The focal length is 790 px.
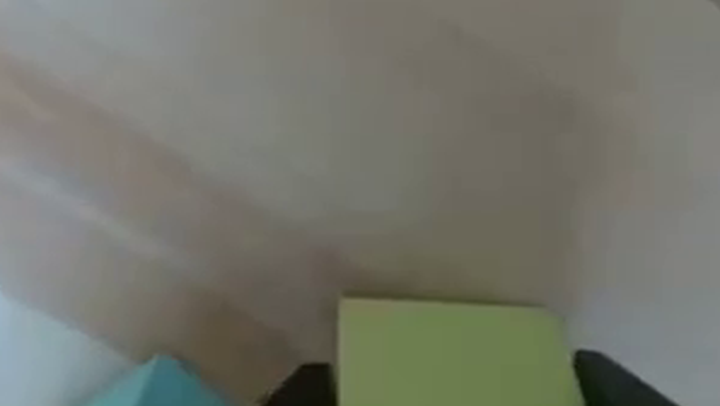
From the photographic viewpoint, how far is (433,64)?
0.098m

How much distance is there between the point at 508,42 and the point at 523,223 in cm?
2.5

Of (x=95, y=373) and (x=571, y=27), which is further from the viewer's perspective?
(x=95, y=373)

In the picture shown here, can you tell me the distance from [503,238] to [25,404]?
0.284ft

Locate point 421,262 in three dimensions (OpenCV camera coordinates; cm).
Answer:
(0.9, 0.9, 11.2)

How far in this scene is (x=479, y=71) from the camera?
0.098 m

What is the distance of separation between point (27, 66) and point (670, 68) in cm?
8.1

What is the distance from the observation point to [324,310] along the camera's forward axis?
4.62 inches

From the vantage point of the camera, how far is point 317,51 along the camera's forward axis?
98 mm

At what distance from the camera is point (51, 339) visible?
0.124m

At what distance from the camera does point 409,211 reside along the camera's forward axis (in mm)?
108

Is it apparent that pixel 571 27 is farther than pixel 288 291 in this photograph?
No

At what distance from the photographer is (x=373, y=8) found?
0.313 feet

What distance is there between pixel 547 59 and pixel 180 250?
0.057 m

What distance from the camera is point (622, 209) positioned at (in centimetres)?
10.5

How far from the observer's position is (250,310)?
0.118m

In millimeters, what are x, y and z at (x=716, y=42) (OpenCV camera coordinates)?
(42, -19, 94)

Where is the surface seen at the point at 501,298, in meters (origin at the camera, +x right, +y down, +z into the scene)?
(0.021, 0.014, 0.114)

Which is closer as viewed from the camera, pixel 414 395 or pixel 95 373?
pixel 414 395

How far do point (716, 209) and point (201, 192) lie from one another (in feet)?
0.229

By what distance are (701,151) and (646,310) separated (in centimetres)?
2.6
